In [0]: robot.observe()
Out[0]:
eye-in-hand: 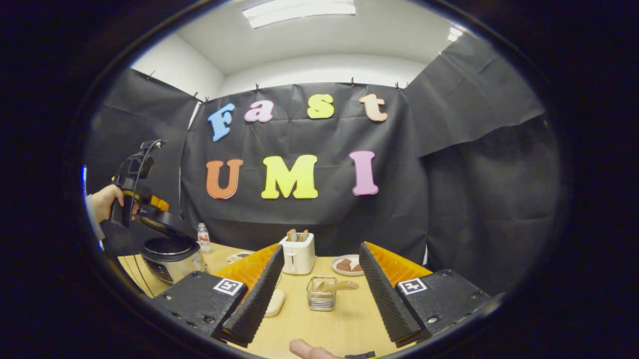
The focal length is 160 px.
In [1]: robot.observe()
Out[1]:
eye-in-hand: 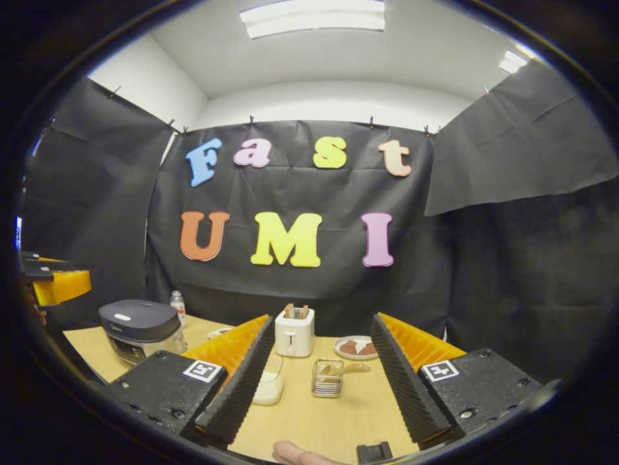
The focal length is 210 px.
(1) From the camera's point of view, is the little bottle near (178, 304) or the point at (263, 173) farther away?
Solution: The more distant is the point at (263, 173).
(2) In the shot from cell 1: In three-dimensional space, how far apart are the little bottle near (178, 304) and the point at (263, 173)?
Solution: It's about 94.2 centimetres.
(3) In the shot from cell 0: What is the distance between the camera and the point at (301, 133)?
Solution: That's 108.4 centimetres.
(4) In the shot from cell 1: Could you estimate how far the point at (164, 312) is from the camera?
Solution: It's roughly 45.8 centimetres from the lens.
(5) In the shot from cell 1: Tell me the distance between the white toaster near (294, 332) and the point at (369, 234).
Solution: Somewhere around 69.3 centimetres.
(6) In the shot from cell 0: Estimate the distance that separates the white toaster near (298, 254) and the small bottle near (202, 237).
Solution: Roughly 55.4 centimetres in a straight line.
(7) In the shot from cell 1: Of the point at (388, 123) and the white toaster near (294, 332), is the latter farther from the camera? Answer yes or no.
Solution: no
